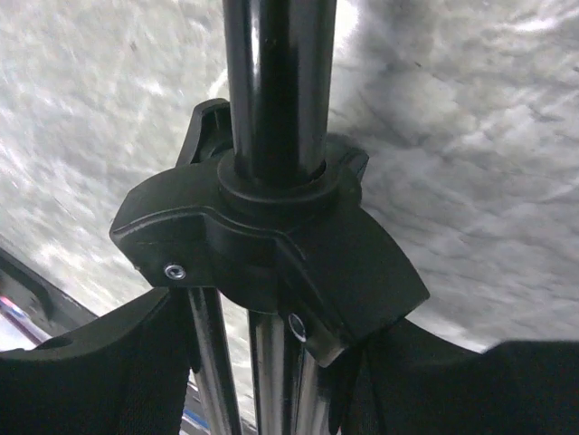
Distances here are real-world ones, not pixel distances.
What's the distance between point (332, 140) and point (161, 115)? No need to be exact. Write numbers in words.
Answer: Seven centimetres.
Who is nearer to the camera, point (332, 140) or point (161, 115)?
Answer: Point (332, 140).
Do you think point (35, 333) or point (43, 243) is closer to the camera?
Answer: Point (43, 243).
